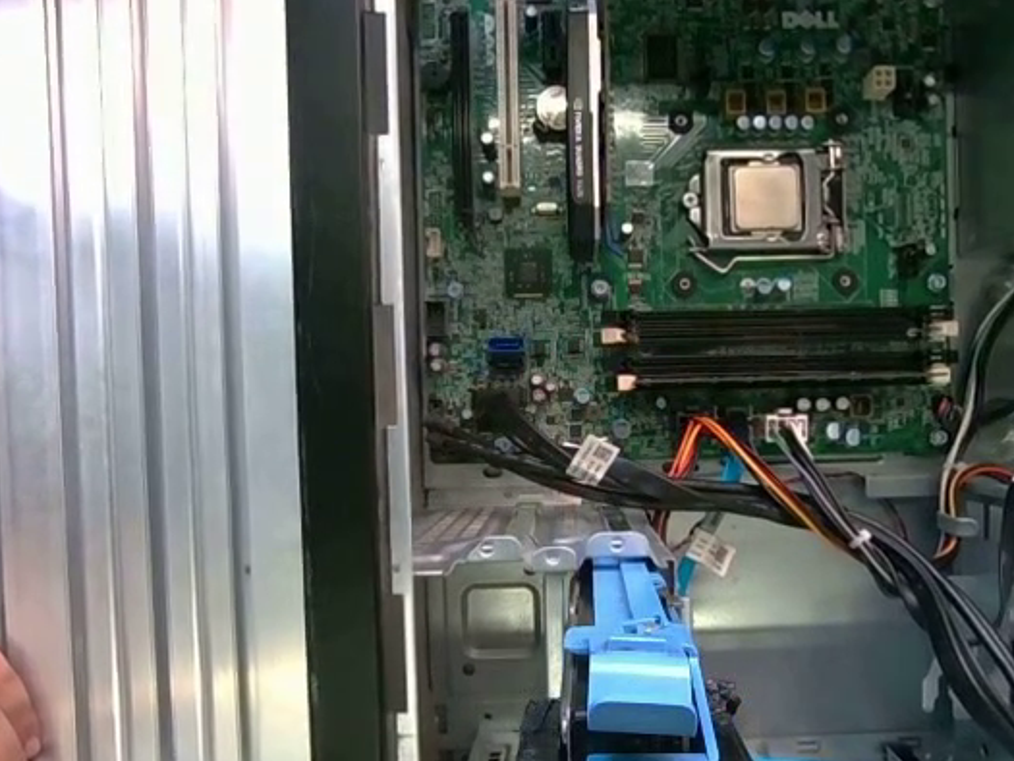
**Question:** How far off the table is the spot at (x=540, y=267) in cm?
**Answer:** 1.9 centimeters.

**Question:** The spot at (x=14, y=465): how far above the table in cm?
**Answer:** 0.0 centimeters.

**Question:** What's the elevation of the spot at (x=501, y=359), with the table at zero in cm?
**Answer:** 2.2 centimeters.

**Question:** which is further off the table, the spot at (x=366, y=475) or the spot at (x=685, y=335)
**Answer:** The spot at (x=366, y=475).

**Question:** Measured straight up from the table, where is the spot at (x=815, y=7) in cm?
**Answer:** 1.8 centimeters.

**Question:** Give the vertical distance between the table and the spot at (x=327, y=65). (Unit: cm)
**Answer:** 17.5 centimeters.

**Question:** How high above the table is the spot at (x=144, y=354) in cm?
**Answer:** 0.0 centimeters.

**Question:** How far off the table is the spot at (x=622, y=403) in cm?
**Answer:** 1.9 centimeters.

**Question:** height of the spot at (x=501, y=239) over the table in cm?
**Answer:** 1.7 centimeters.

